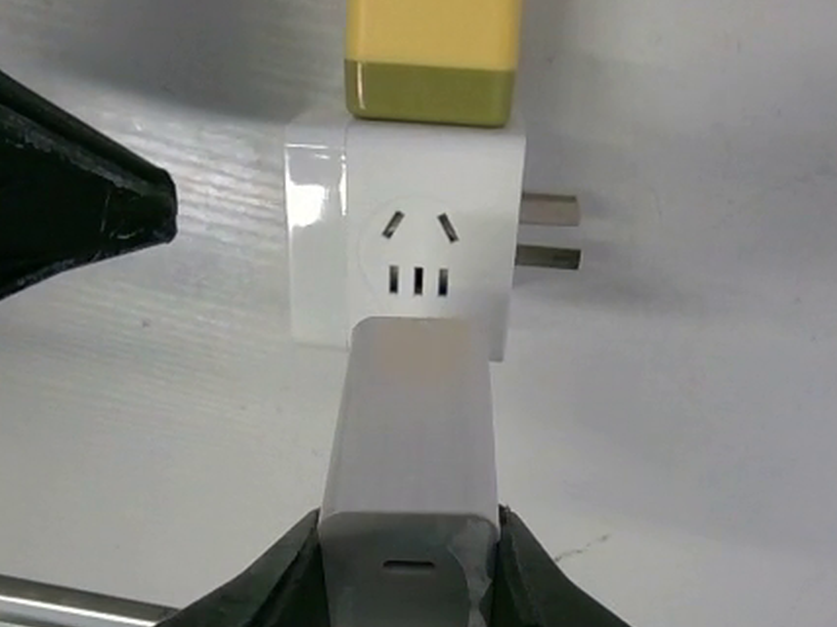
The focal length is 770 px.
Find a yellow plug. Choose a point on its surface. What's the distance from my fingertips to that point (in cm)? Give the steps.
Where the fingertips would meet: pixel (412, 525), depth: about 14.9 cm
Yellow plug: pixel (431, 28), depth: about 17.3 cm
Forward = object depth - fingertip depth = 17.3 - 14.9 = 2.4 cm
Right of the fingertips: about 0.3 cm
Down from the fingertips: about -11.0 cm
Distance = sqrt(forward^2 + right^2 + down^2) = sqrt(2.4^2 + 0.3^2 + (-11.0)^2) = 11.3 cm
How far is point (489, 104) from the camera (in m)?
0.181
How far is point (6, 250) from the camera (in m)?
0.163
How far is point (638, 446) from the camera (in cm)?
28.6
